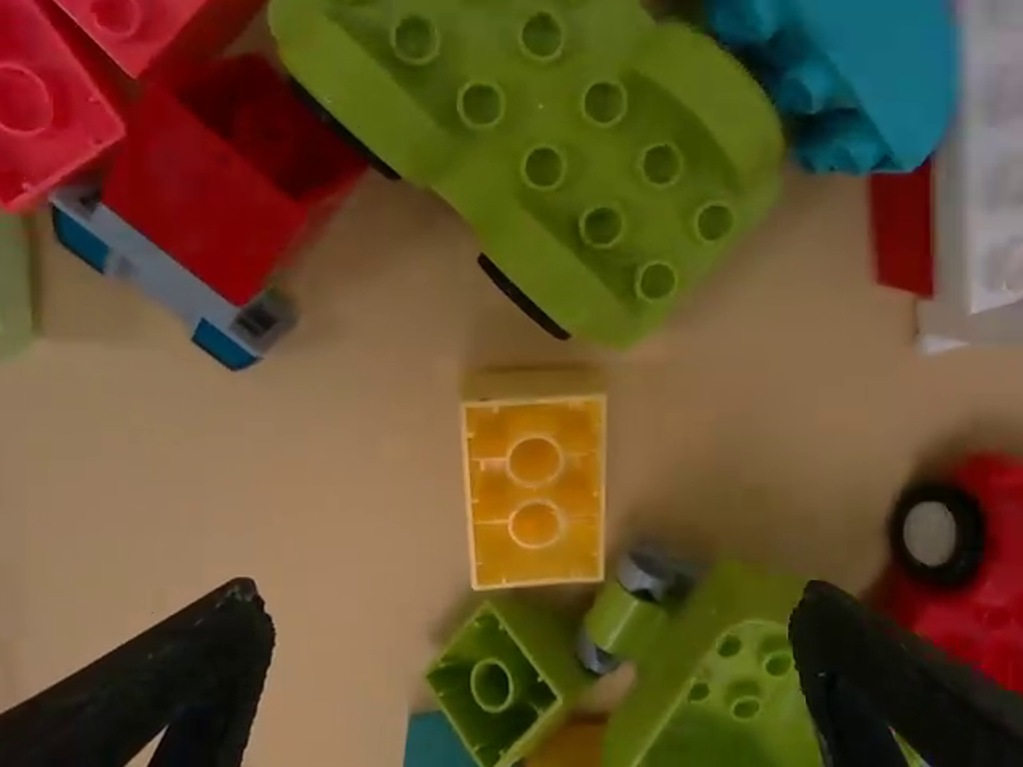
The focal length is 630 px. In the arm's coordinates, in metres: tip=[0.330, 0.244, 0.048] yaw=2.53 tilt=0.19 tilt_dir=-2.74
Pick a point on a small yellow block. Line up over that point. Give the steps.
Small yellow block: at (537, 496)
Spot straight below the gripper: (505, 473)
Gap right in the picture ≈ 0.007 m
Gap up in the picture ≈ -0.006 m
Picture right, in the arm's axes = (cos(yaw), sin(yaw)) = (cos(2.53), sin(2.53)) = (-0.819, 0.574)
Picture up, in the arm's axes = (-sin(yaw), cos(yaw)) = (-0.574, -0.819)
Move = gap right × picture right + gap up × picture up = 0.007 × (-0.819, 0.574) + (-0.006) × (-0.574, -0.819) = (-0.002, 0.009) m
Goal = tip + move = (0.330, 0.244) + (-0.002, 0.009) = (0.328, 0.253) m
Length of the move = √((-0.002)² + 0.009²) = 0.009 m
Lined up before the move (within 0.02 m)? 0.009 < 0.02, so yes
